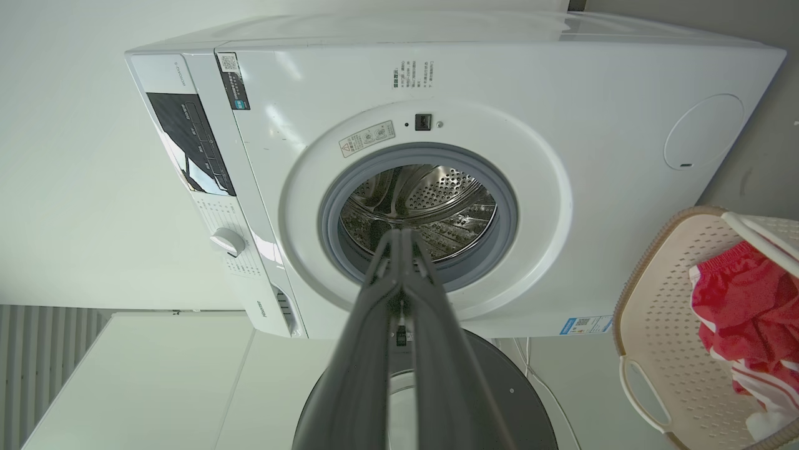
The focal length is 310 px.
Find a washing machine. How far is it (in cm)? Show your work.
Pixel: (517, 132)
Edges: (178, 175), (713, 173)
Span in the image = √((713 − 178)² + (175 − 173)²) = 535 px
Real span ≈ 80.0 cm
Depth = focal length × real span / span in the image = 310 × 80.0 / 535 = 46.4 cm
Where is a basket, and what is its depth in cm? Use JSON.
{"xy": [656, 322], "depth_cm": 50.7}
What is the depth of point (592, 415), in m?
0.832
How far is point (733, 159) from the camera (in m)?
0.449
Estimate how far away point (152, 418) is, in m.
1.623
